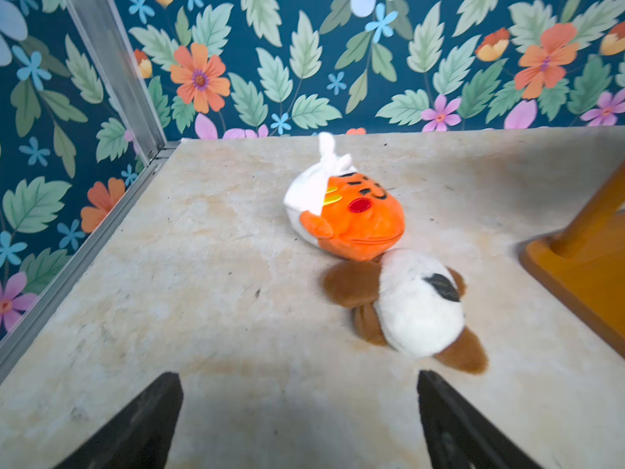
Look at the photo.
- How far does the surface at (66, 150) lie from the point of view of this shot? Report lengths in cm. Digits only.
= 32.4
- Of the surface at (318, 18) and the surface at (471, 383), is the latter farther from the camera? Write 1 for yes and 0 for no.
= 0
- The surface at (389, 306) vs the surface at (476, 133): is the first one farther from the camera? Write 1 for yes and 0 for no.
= 0
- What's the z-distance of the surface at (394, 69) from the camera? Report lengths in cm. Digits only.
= 38.2
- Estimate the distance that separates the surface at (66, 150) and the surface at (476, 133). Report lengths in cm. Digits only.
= 58.0
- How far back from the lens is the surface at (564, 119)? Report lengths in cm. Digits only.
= 42.8
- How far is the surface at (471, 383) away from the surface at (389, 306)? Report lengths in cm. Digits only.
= 6.8
